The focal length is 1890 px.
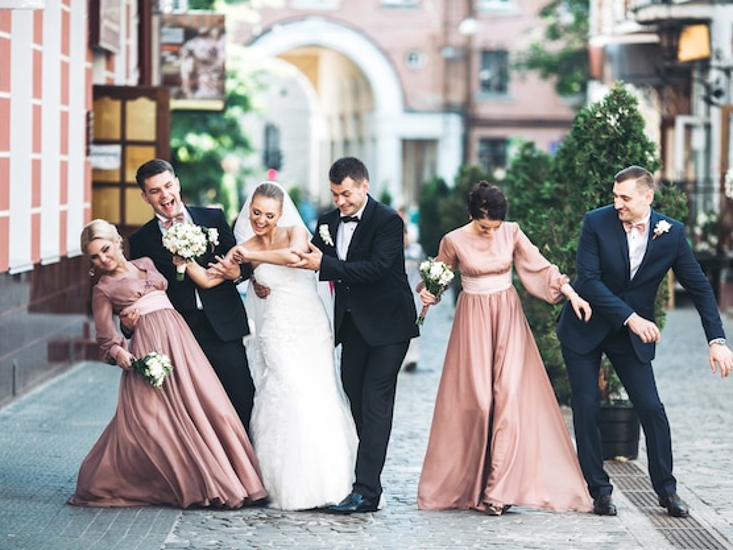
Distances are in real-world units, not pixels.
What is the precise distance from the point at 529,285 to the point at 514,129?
2119 inches

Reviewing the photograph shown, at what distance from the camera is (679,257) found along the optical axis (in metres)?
10.1

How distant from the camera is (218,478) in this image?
9953 millimetres

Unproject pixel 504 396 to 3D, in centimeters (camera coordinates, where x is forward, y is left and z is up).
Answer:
(1013, -74, -65)

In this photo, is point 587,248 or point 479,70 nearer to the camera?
point 587,248

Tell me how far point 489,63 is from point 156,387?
181 ft

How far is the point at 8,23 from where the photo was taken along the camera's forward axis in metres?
15.2

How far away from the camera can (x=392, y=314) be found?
10257 mm

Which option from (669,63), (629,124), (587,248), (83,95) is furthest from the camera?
(669,63)

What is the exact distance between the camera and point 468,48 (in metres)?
63.4

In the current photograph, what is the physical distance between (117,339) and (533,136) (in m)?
54.3

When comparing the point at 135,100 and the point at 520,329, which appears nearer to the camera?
the point at 520,329

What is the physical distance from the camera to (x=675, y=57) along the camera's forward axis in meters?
35.3

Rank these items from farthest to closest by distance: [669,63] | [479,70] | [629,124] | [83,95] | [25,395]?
1. [479,70]
2. [669,63]
3. [83,95]
4. [25,395]
5. [629,124]

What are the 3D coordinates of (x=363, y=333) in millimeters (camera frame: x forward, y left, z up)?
(10172, 18, -312)

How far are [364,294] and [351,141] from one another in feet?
200

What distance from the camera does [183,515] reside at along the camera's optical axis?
988cm

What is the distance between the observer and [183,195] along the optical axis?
34281 millimetres

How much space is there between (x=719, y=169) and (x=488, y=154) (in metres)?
33.9

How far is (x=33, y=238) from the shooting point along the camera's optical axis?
1639 centimetres

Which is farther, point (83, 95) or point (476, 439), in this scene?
point (83, 95)

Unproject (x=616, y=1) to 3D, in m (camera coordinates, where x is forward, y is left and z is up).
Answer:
(41.30, -5.46, 5.97)

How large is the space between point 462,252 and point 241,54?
2400 cm
